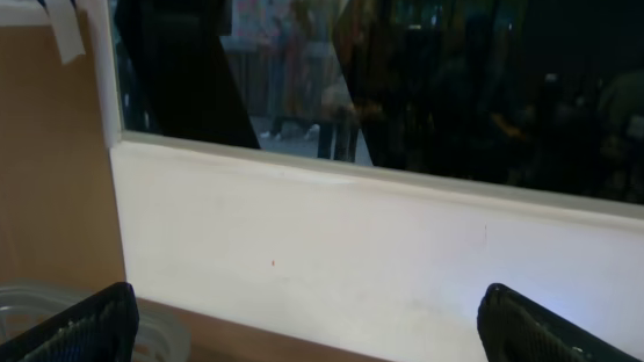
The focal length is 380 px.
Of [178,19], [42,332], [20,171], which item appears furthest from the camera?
[178,19]

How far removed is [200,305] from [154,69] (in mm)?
504

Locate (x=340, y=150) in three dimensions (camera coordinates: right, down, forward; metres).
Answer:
(0.032, -0.054, 0.667)

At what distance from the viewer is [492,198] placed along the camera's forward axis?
613 mm

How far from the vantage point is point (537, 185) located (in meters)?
0.615

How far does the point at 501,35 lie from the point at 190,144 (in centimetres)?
56.3

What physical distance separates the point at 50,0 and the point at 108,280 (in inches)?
21.13

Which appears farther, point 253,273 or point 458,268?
point 253,273

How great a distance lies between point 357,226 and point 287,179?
15.1 cm

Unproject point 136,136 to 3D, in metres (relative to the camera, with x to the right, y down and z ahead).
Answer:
(-0.374, -0.090, 0.738)

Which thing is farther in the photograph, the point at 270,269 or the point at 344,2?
the point at 270,269

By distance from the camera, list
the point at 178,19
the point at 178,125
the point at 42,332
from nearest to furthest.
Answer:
the point at 42,332
the point at 178,19
the point at 178,125

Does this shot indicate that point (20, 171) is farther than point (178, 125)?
No

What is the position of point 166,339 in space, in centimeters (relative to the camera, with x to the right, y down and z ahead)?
(-17.3, 17.6, 41.4)

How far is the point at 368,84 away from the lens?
2.029 feet

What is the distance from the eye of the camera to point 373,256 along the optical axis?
0.687 metres

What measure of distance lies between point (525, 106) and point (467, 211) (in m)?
0.184

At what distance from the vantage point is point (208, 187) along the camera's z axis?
0.712m

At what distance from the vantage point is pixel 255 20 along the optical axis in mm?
622

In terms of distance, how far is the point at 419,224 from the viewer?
0.647 m

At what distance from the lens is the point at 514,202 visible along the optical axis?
60.7 centimetres

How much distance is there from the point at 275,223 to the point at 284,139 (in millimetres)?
157

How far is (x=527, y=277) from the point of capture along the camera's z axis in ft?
2.097
